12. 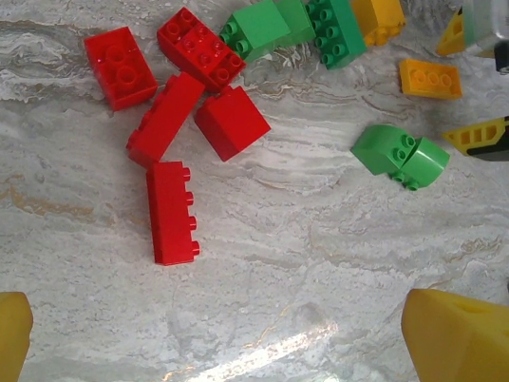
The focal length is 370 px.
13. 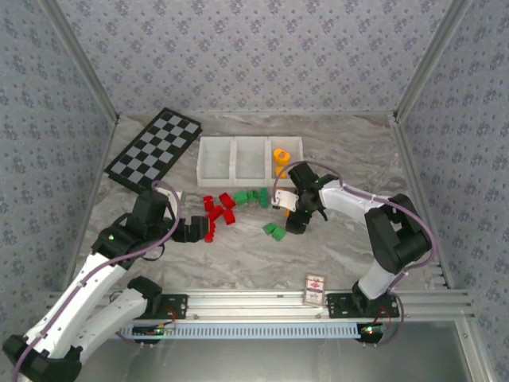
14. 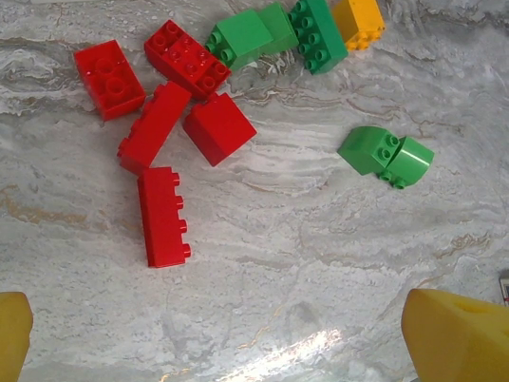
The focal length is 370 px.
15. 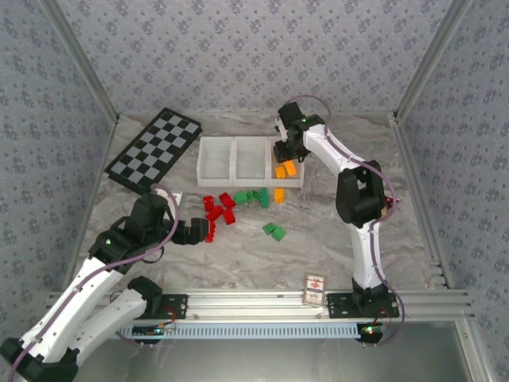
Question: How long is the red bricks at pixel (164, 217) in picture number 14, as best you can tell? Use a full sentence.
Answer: The real-world length of the red bricks at pixel (164, 217) in picture number 14 comes to approximately 6.3 cm.

